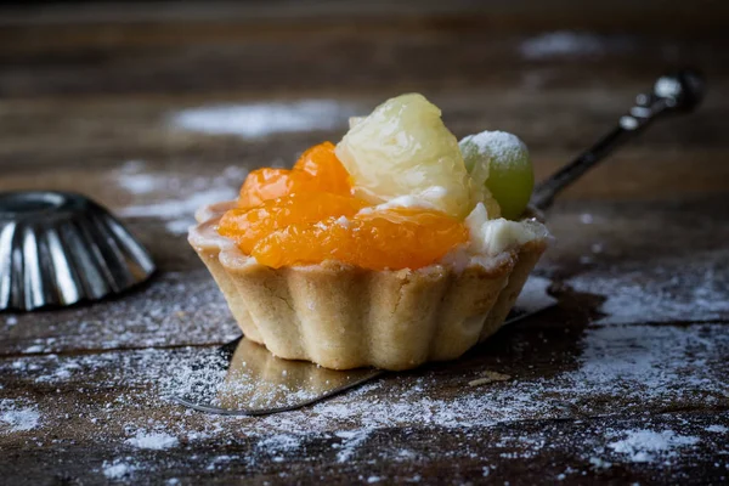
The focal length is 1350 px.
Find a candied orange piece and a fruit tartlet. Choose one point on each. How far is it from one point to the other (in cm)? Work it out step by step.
Candied orange piece: pixel (365, 241), depth ≈ 27.0 cm
Fruit tartlet: pixel (379, 242), depth ≈ 27.0 cm
Gap across the image ≈ 0.3 cm
Depth gap = 27.0 - 27.0 = 0.0 cm
Distance = √(gap across the image² + depth gap²) = √(0.3² + 0.0²) = 0.3 cm
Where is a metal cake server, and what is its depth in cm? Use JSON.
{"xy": [320, 383], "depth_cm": 28.2}
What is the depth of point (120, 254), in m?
0.34
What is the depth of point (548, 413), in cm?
27.0
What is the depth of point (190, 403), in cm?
27.5
